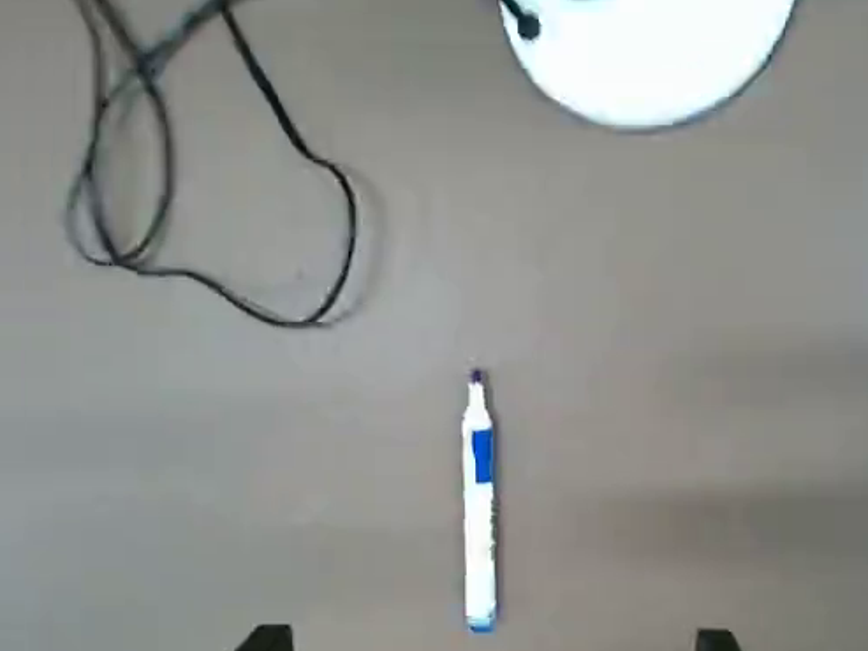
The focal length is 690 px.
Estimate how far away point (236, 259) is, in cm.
36.6
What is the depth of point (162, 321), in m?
0.376
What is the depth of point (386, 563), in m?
0.372
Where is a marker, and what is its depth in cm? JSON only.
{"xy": [481, 530], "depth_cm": 35.6}
